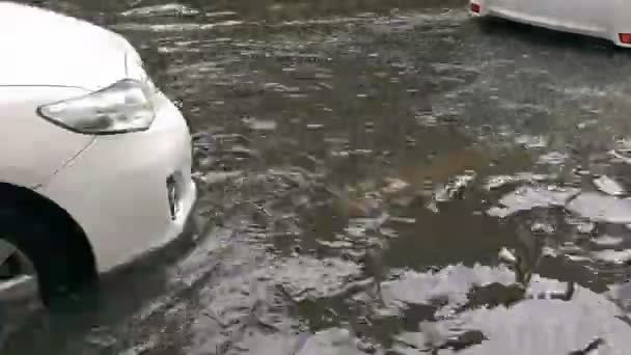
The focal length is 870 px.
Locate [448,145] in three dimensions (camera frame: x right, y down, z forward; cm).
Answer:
(95, -23, 618)

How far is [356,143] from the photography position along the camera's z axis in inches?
246

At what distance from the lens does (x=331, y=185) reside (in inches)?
219

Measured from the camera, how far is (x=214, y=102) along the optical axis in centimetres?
709

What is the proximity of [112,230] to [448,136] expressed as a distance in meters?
3.15

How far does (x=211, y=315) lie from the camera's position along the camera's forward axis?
13.8ft

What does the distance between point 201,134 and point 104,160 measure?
2.62m

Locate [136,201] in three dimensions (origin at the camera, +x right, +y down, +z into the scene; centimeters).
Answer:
(-82, 11, 394)

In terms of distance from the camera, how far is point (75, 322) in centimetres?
410

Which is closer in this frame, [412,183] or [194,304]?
[194,304]

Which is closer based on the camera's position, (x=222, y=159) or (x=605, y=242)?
(x=605, y=242)

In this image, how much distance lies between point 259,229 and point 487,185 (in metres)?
1.57

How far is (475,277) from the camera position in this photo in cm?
455

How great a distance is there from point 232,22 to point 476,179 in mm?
4737

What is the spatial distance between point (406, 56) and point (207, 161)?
306 cm

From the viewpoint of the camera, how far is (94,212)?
150 inches

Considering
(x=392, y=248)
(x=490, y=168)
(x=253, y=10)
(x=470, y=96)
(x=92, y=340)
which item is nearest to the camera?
(x=92, y=340)

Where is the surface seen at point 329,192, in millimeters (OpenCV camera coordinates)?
(89, 95, 5477)

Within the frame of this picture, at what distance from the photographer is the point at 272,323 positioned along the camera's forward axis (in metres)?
4.14

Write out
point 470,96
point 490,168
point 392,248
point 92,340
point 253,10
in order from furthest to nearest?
point 253,10, point 470,96, point 490,168, point 392,248, point 92,340

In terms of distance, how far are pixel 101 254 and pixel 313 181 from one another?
6.50ft

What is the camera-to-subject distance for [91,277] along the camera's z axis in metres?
4.01
